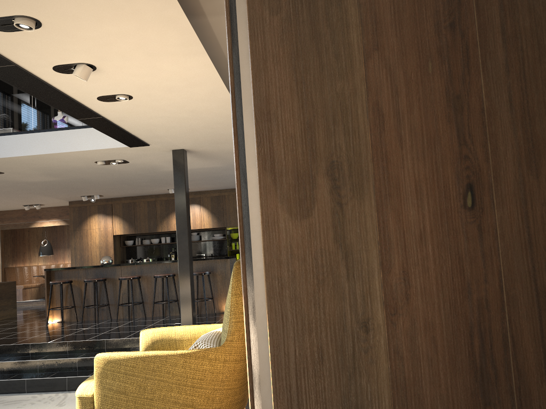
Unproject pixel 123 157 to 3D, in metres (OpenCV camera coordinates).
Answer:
(-2.32, -0.83, 7.36)

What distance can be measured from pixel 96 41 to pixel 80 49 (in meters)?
0.20

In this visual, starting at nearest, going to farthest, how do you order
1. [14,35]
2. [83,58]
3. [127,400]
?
1. [127,400]
2. [14,35]
3. [83,58]

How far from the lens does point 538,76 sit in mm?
1217

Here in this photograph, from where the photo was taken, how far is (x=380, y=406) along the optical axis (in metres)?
1.19

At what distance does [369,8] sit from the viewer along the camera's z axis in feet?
4.16

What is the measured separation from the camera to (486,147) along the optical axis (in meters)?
1.22

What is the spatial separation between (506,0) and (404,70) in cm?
32

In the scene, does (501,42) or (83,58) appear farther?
(83,58)

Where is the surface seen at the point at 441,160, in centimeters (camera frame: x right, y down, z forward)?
(44, -13, 122)

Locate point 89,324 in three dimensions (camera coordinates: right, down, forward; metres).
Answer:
(-3.27, 2.03, 8.43)

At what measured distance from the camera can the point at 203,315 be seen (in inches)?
339

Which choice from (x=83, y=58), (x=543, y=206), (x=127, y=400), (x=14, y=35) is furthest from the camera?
(x=83, y=58)

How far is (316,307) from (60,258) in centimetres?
1476

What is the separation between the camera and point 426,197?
1220mm

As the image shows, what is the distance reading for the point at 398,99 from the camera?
1.24 m

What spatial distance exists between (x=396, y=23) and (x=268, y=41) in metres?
0.34

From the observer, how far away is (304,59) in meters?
1.27

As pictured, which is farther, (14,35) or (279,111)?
(14,35)

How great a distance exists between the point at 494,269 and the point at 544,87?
486 mm

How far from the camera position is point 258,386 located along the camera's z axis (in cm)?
144

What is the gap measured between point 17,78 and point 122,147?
2792 millimetres
